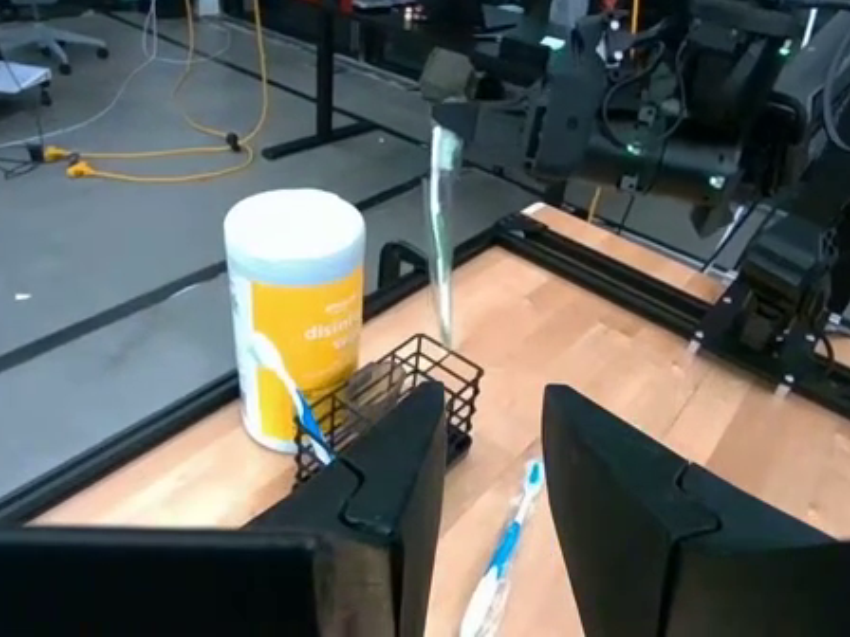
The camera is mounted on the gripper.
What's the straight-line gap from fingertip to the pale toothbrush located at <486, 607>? 40.5cm
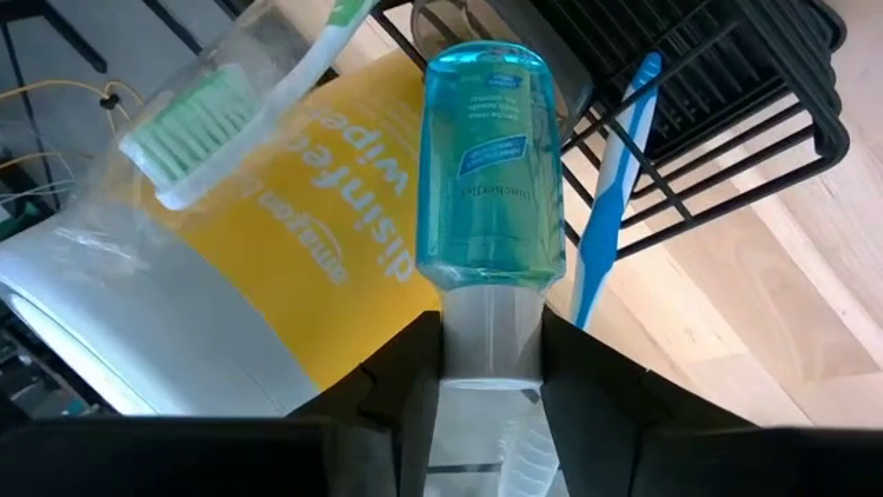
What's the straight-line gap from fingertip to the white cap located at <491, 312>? 1.9cm
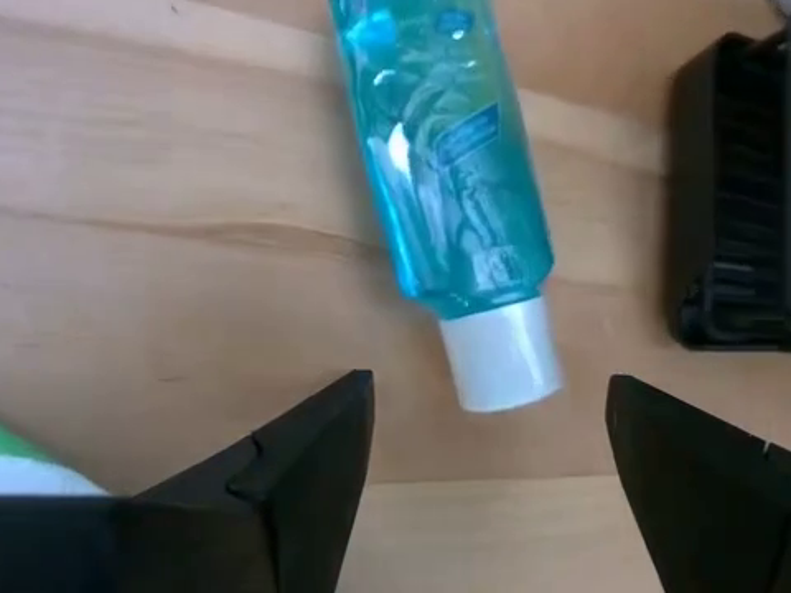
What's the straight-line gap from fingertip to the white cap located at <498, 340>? 1.3cm
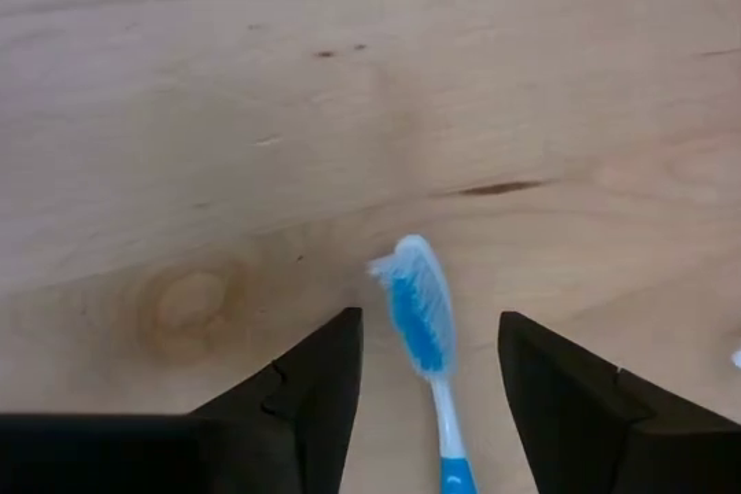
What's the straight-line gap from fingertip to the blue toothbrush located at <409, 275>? 1.6cm
